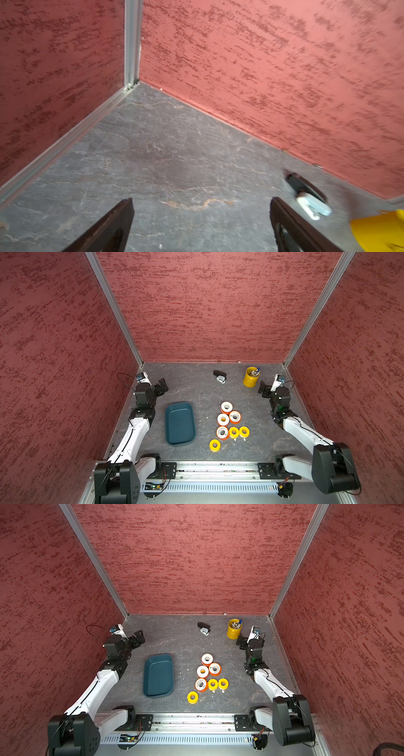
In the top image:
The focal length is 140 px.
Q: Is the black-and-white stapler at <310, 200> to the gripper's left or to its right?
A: right
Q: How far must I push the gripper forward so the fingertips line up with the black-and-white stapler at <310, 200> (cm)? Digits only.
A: 19.8
